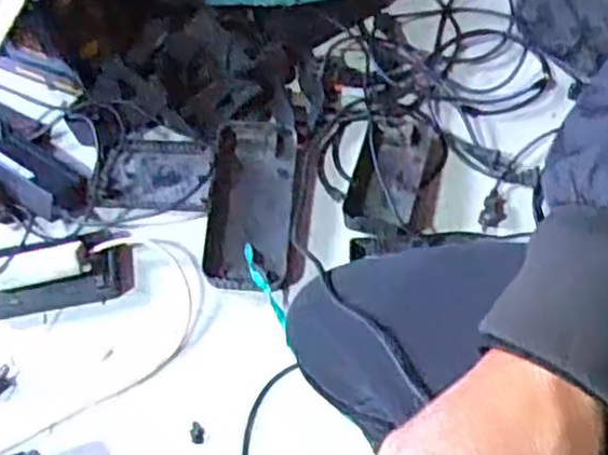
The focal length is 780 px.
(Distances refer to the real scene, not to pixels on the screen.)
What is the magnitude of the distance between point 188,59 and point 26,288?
0.34m

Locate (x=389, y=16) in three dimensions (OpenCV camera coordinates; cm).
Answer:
(11.7, -29.0, 107.3)

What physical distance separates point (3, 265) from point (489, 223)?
0.57 meters

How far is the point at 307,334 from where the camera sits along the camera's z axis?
720 mm

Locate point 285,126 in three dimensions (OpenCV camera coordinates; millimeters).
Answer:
(-23, -129, 1006)

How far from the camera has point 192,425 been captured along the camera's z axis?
0.86 meters

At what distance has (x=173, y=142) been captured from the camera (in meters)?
1.01

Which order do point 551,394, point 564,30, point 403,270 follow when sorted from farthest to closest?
1. point 564,30
2. point 403,270
3. point 551,394

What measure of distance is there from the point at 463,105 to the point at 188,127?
1.164ft

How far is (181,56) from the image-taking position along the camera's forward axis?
39.61 inches

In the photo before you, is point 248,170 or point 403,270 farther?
point 248,170

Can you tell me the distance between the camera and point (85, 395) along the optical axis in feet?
2.96

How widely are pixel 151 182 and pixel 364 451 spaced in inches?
16.79

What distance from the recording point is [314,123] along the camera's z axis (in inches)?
39.88

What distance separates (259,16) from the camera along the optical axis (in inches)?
40.38

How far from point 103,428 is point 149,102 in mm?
400

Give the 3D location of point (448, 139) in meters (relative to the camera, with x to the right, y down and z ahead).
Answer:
(0.185, -0.113, 0.999)

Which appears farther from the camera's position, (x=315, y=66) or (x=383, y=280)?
(x=315, y=66)

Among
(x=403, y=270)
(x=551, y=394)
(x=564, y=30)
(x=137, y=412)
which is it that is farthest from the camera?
(x=564, y=30)

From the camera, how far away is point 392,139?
3.284ft

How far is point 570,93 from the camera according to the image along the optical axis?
101.2 centimetres

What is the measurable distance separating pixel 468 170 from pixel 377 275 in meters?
0.35

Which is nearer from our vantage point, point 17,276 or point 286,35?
point 17,276
